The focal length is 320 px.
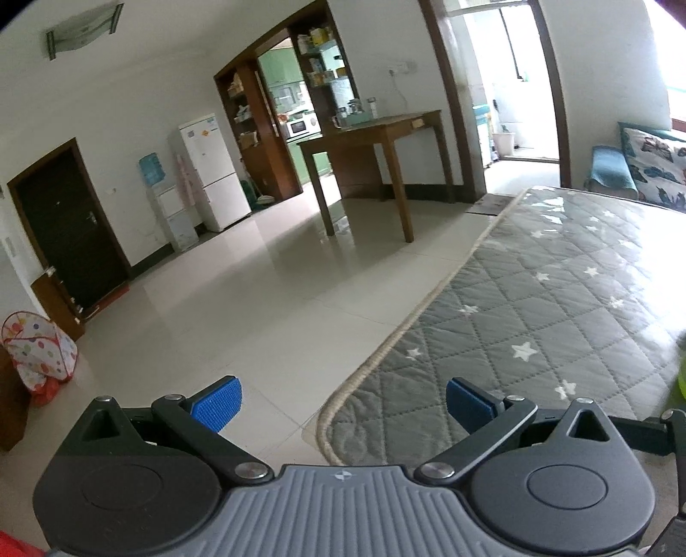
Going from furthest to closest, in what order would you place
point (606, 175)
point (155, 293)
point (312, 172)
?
point (155, 293) > point (312, 172) > point (606, 175)

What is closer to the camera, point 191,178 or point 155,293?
point 155,293

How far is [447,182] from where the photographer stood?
7.809 feet

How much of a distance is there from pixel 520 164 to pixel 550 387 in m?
3.665

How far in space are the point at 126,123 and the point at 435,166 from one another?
11.749 ft

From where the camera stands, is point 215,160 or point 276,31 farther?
point 215,160

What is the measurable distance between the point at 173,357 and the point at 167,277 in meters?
1.658

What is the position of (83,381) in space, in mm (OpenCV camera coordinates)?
(-2033, 623, 1790)

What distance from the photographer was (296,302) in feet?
6.077

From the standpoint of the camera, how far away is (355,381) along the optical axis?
12.22 inches

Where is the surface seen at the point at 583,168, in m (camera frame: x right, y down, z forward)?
(1.546, -0.865, 1.516)

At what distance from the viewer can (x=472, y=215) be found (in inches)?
86.45

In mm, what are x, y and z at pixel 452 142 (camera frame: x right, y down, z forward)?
(822, -1226, 2157)

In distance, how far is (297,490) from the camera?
5.3cm

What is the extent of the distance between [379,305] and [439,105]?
1651 millimetres

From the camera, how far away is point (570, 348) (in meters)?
0.254

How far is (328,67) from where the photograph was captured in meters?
2.584

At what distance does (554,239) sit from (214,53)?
15.386ft

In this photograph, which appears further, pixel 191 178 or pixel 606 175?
pixel 191 178

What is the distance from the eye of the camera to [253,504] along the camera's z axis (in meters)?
0.048

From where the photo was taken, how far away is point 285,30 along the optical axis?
2.391 meters

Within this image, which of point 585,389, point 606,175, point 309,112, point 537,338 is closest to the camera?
point 585,389

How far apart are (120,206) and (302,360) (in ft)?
10.916
